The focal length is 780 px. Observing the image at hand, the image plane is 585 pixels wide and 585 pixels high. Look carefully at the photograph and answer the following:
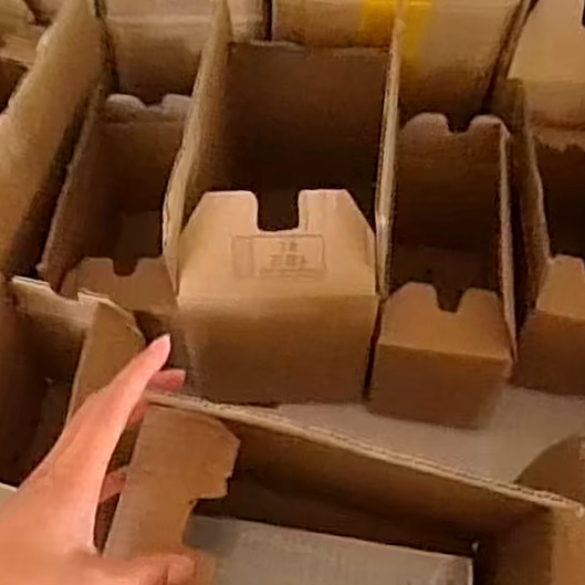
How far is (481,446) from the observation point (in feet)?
2.01

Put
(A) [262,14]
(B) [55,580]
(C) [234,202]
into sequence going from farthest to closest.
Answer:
(A) [262,14] > (C) [234,202] > (B) [55,580]

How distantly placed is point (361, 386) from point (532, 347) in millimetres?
131

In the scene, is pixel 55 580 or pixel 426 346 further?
pixel 426 346

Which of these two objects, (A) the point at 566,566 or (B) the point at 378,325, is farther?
(B) the point at 378,325

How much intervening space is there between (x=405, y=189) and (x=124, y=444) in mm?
414

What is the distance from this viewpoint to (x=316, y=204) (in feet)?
1.59

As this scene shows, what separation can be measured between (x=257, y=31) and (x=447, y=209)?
0.24m

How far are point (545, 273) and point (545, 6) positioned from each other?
0.699ft

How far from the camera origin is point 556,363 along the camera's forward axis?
22.96 inches

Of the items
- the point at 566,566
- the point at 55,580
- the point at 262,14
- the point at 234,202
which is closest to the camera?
the point at 55,580

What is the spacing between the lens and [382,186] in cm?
46.3

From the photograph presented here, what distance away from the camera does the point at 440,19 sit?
59.7 centimetres

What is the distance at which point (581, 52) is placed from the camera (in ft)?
2.00

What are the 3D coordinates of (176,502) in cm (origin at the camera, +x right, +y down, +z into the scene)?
(-6.1, 11.0, 40.3)

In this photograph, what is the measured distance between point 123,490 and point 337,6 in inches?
15.22

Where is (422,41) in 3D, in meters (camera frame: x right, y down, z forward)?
(0.099, -0.190, 0.607)

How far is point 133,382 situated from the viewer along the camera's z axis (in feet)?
1.19

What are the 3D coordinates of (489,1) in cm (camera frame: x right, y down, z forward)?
(14.4, -21.3, 58.9)

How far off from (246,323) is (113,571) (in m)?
0.21

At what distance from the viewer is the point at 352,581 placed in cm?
50.4

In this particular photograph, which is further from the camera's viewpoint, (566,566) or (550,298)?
(550,298)

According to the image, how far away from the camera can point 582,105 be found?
0.62 meters
